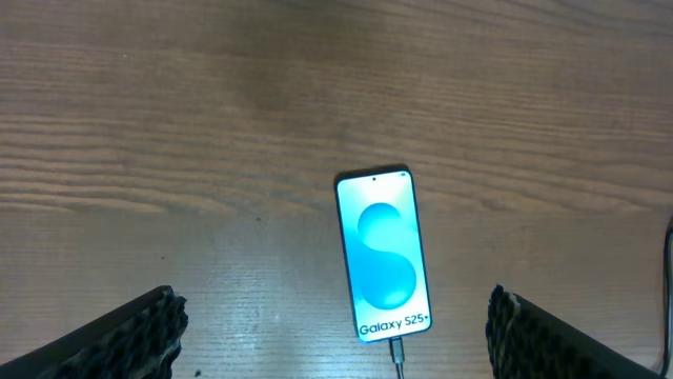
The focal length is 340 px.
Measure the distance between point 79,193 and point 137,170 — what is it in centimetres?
5.1

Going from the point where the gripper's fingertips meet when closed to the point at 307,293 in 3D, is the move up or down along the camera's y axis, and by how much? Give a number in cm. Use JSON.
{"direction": "down", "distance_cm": 6.3}

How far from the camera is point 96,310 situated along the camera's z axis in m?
0.292

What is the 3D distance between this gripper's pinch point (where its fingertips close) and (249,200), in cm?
23.1

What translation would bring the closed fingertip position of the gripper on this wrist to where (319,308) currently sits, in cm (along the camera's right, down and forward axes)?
(-1.8, 7.8, 22.5)

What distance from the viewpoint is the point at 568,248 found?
36.1 cm

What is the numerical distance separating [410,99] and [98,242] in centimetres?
31.1

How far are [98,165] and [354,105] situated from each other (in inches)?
9.15

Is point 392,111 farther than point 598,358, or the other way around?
point 392,111

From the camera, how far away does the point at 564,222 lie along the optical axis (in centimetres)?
36.0

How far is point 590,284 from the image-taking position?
365 millimetres

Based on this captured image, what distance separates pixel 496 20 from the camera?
34.8 cm

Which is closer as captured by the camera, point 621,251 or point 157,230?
point 157,230

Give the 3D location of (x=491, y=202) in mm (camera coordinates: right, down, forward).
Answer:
(155, 13, 347)

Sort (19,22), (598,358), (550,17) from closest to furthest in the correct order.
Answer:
(598,358) < (19,22) < (550,17)

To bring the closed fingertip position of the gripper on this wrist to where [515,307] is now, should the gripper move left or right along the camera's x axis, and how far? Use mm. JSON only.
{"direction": "right", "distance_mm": 47}

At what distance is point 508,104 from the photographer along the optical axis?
0.350 m

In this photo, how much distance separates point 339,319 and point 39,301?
25.7cm

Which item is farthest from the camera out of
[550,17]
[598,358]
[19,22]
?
[550,17]

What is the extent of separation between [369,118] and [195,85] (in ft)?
0.529

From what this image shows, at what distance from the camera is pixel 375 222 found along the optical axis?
31.9cm

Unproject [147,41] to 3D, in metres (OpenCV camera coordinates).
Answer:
(-0.168, -0.130, 0.297)

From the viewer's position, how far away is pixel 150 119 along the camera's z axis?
298mm

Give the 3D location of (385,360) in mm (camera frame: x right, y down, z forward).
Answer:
(45, 166, 331)

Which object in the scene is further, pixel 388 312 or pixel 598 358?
pixel 388 312

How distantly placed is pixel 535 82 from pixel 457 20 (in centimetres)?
10.5

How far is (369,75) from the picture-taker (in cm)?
32.7
